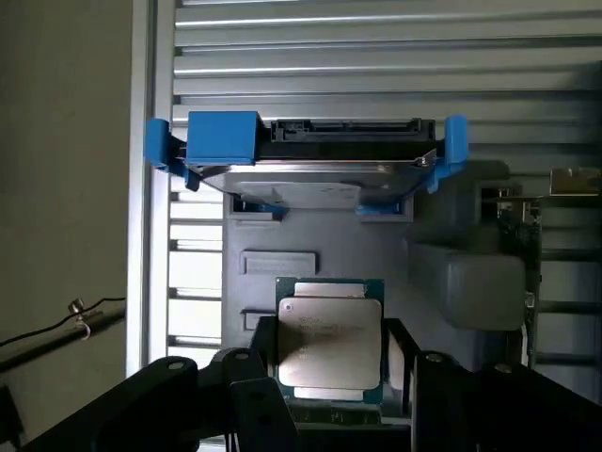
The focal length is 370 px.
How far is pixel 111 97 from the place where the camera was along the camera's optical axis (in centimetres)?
126.0

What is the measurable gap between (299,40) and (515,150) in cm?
18.8

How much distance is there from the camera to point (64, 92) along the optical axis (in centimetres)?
128.9

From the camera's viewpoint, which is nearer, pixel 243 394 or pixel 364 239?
pixel 243 394

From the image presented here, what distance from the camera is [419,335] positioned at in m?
0.28

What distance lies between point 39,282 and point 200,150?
4.846ft

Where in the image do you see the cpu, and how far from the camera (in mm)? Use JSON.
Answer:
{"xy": [328, 329], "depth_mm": 139}

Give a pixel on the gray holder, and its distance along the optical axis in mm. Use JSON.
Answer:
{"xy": [321, 235], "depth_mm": 285}

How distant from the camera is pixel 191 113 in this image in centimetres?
13.7

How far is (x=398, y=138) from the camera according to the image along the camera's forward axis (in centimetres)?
13.4

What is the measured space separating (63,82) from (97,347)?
36.71 inches

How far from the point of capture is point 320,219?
0.935ft

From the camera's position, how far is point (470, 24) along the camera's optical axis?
0.919 feet

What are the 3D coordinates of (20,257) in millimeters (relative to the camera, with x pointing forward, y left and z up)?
(1310, 1004, -98)

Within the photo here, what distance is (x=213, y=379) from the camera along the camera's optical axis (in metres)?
0.10

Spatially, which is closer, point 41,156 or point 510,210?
point 510,210

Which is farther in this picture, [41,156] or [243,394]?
[41,156]

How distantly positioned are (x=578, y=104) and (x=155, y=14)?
1.124ft

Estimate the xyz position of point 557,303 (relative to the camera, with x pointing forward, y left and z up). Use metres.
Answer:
(0.275, -0.193, -0.055)
